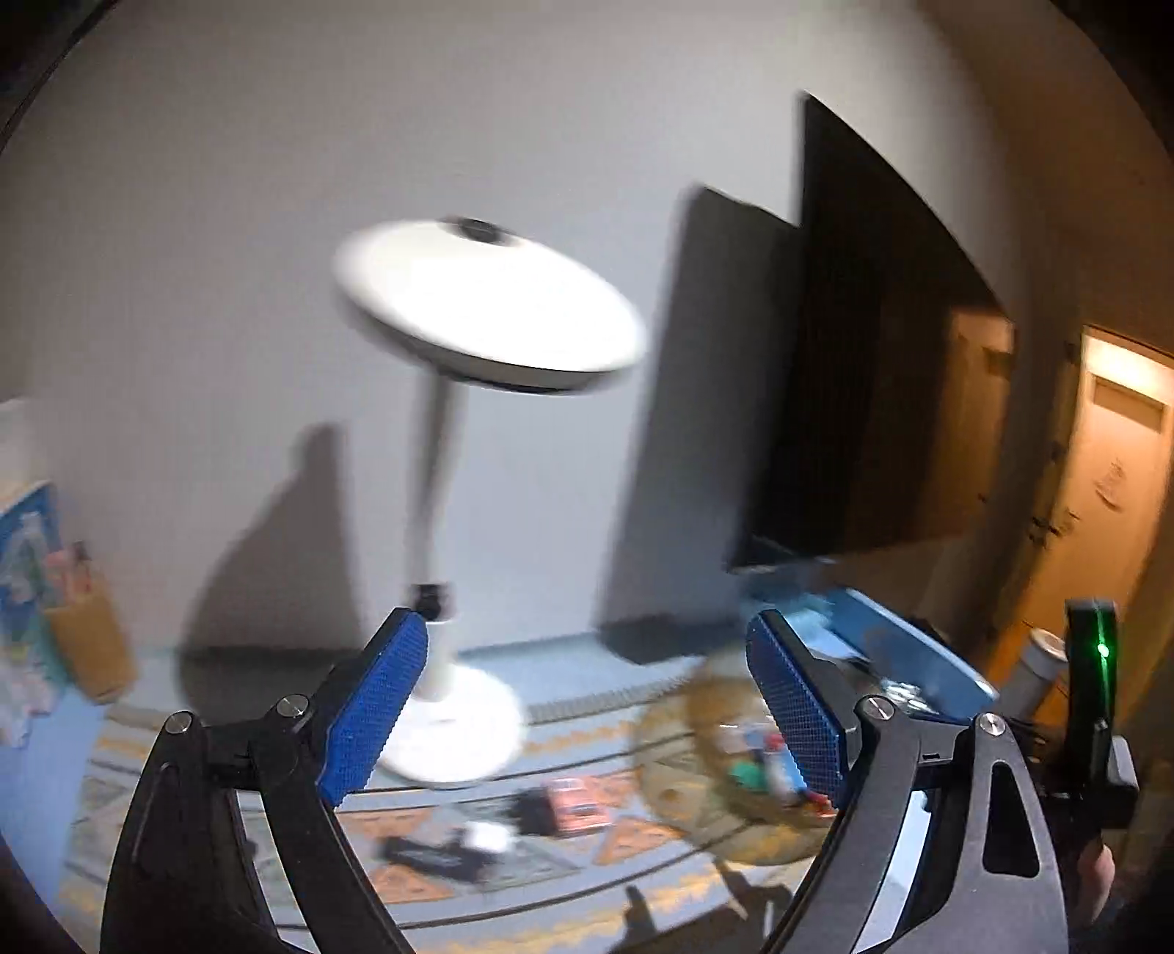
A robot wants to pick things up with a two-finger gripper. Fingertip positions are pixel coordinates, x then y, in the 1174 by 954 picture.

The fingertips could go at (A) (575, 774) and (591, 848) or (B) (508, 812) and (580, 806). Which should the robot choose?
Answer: A

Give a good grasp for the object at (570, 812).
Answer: [[539, 815], [608, 805]]

